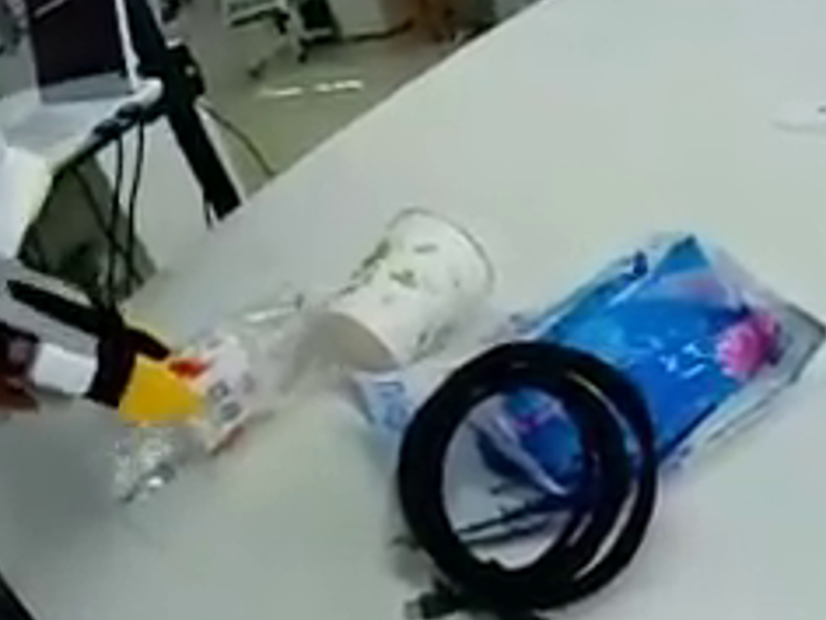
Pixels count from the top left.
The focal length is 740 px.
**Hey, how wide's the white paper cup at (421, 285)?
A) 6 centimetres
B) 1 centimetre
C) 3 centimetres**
A

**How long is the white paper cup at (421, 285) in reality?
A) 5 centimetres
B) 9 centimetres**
B

